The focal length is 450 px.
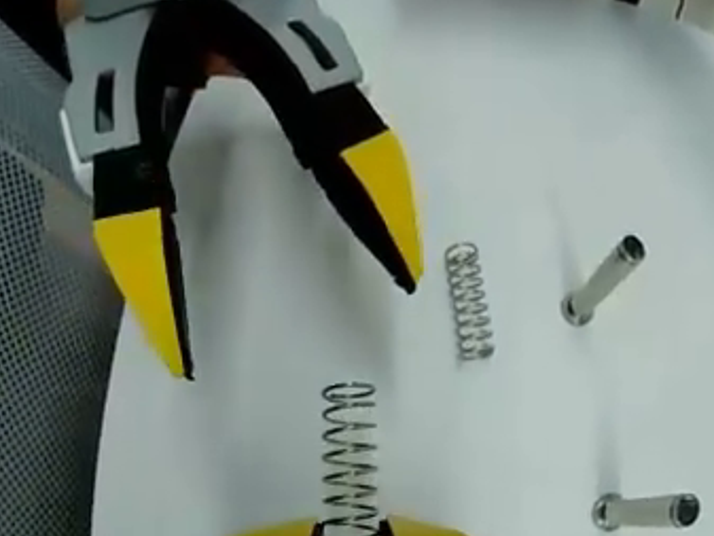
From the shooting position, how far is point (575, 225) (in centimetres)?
21.9

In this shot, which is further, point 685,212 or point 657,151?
point 657,151

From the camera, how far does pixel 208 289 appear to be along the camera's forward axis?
204 millimetres

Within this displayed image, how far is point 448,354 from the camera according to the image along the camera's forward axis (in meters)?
0.186

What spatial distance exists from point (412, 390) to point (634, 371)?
0.109m

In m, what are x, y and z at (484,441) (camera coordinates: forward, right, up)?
(0.167, 0.053, -0.069)

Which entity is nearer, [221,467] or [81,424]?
[221,467]

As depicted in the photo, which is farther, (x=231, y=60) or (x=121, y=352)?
(x=121, y=352)

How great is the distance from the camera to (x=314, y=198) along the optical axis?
0.750 feet

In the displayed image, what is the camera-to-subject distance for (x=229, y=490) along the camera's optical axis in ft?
0.522

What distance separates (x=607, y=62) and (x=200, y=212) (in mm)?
332

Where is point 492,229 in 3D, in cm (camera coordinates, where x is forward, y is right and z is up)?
(21.7, 6.8, 2.0)

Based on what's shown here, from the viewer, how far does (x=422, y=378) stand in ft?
0.596

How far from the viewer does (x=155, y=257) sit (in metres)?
0.112

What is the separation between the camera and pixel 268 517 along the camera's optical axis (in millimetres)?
153

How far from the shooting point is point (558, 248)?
0.212 metres

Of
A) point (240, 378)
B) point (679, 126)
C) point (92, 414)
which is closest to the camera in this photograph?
point (240, 378)

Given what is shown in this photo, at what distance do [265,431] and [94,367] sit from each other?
0.405 feet

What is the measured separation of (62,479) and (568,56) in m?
0.447

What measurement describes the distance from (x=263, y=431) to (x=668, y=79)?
16.37 inches

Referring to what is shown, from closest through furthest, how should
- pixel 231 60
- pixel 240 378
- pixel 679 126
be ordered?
pixel 231 60 → pixel 240 378 → pixel 679 126

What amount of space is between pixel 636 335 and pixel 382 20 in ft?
0.947

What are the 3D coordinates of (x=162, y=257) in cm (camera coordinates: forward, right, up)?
(11.3, -5.2, 0.4)
